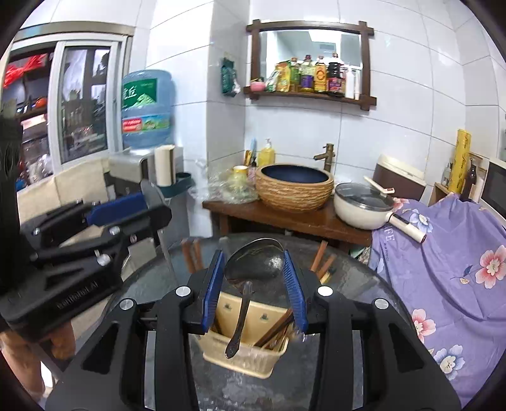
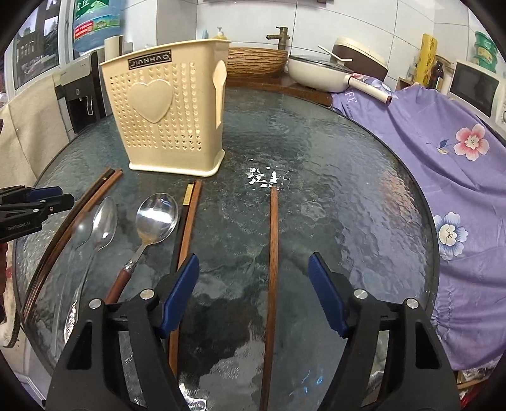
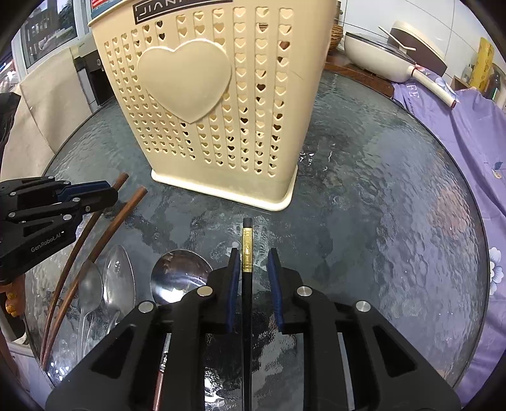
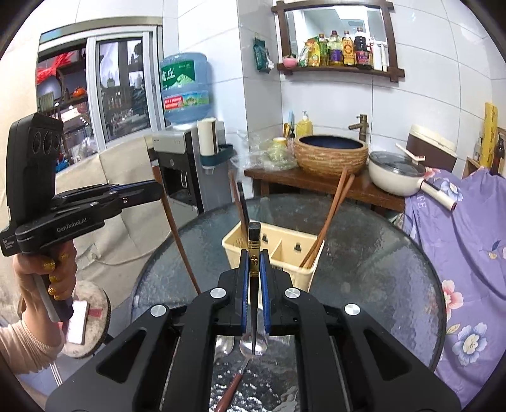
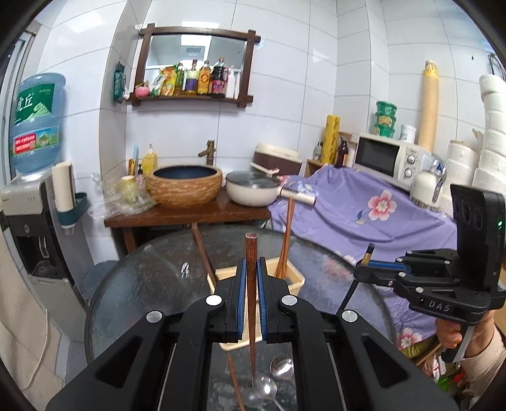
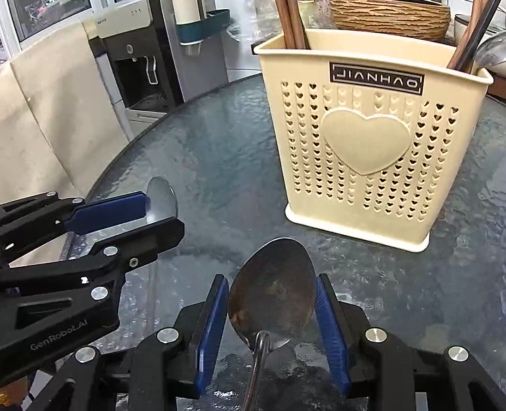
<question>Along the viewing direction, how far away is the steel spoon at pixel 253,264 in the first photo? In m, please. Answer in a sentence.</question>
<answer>By my estimate, the steel spoon at pixel 253,264 in the first photo is 0.122 metres from the camera.</answer>
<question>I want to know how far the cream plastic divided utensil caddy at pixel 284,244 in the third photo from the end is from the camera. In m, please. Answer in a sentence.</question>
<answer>Measured from the camera, the cream plastic divided utensil caddy at pixel 284,244 in the third photo from the end is 0.320 metres away.</answer>
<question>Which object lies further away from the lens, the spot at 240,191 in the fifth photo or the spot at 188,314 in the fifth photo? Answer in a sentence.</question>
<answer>Between the spot at 240,191 in the fifth photo and the spot at 188,314 in the fifth photo, the object deeper in the scene is the spot at 240,191 in the fifth photo.</answer>
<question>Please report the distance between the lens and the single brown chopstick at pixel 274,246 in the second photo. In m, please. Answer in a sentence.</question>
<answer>By my estimate, the single brown chopstick at pixel 274,246 in the second photo is 0.166 metres from the camera.</answer>
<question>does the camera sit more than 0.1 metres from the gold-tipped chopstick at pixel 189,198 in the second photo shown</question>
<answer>yes</answer>
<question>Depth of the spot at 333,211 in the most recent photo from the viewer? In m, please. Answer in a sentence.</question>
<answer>The spot at 333,211 in the most recent photo is at a depth of 0.231 metres.</answer>
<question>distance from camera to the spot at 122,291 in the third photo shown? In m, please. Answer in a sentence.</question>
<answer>Relative to the camera, the spot at 122,291 in the third photo shown sits at a depth of 0.097 metres.</answer>
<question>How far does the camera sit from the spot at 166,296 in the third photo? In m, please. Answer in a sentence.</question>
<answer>The distance between the camera and the spot at 166,296 in the third photo comes out to 0.112 metres.</answer>
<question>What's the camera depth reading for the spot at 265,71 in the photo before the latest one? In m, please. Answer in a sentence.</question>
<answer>The distance from the camera to the spot at 265,71 in the photo before the latest one is 1.090 metres.</answer>
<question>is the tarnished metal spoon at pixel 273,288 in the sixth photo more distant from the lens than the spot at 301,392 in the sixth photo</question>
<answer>no</answer>
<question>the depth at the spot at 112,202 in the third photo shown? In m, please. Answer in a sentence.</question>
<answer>Measured from the camera, the spot at 112,202 in the third photo shown is 0.149 metres away.</answer>
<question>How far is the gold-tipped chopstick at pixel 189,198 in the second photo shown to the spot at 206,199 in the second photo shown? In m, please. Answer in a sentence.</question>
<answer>Measured point to point, the gold-tipped chopstick at pixel 189,198 in the second photo shown and the spot at 206,199 in the second photo shown are 0.020 metres apart.</answer>
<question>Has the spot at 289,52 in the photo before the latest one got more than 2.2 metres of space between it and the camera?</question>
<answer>no</answer>
